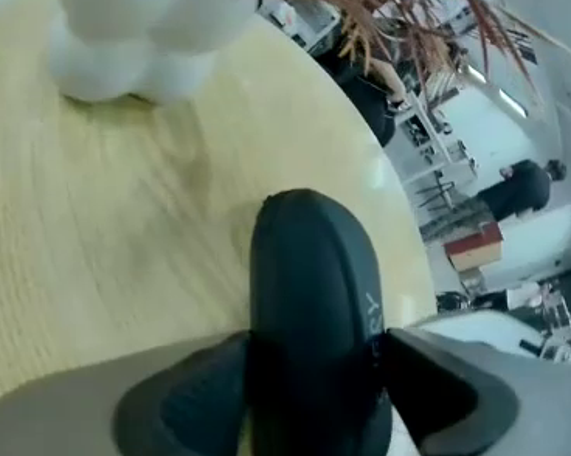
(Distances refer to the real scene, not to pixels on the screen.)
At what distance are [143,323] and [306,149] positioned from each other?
0.626ft

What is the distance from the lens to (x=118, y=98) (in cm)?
10.6

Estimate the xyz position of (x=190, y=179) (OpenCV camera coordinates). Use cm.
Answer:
(-5.3, -2.7, 12.5)

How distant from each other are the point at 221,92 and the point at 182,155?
73mm

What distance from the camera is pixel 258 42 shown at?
23.0cm

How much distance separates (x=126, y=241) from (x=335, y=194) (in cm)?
18.4

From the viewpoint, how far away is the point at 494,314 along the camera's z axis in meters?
0.104

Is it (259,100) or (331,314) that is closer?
(331,314)

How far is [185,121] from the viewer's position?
0.134 m

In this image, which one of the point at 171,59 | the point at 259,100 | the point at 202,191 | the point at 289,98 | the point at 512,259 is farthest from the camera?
the point at 512,259

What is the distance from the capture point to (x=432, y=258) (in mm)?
2714

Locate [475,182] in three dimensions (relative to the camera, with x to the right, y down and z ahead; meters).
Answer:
(3.515, -0.843, 3.443)

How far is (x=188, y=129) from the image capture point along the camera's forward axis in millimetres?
134

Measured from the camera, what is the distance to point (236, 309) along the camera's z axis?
117 millimetres

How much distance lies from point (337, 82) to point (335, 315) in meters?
1.486

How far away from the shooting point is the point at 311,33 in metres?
2.262

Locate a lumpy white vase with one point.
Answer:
[132,28]

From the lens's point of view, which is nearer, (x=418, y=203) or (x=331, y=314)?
(x=331, y=314)
